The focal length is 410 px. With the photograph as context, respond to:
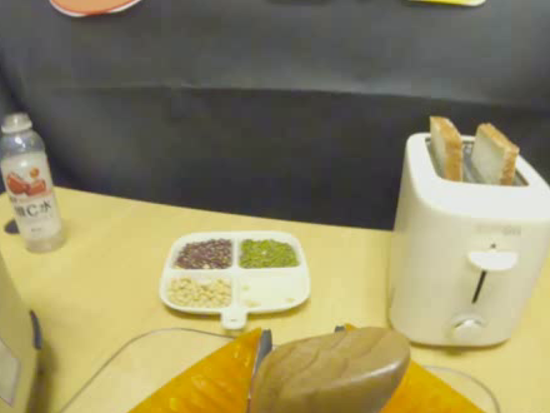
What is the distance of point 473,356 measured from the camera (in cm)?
31.0

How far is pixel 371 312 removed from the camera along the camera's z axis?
1.267 ft

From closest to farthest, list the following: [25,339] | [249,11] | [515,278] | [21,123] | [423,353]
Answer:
[25,339] → [515,278] → [423,353] → [21,123] → [249,11]

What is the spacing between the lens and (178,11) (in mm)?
577

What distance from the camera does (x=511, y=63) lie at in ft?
1.668

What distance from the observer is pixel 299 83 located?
1.945 feet

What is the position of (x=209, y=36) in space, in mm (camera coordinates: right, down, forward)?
(-109, -305, 587)

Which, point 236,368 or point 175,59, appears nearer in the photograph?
point 236,368

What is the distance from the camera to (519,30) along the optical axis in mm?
485

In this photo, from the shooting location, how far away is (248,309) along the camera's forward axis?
380 millimetres

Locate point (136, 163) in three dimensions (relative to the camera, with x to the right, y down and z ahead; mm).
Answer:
(-250, -85, 694)

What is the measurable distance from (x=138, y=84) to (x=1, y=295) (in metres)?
0.520

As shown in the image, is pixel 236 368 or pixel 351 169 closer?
pixel 236 368

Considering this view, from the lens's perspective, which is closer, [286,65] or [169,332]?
[169,332]

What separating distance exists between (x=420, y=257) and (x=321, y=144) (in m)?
0.363

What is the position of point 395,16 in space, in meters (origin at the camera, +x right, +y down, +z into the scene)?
(0.181, -0.323, 0.527)

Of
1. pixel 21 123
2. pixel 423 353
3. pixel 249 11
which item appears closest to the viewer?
pixel 423 353

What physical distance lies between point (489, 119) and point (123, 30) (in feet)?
2.078

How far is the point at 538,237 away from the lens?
0.854 ft

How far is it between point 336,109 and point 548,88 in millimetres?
352

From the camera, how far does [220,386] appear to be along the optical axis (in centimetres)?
10.7

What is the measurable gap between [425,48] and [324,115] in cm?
20.0

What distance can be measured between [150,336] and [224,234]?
20.6 cm
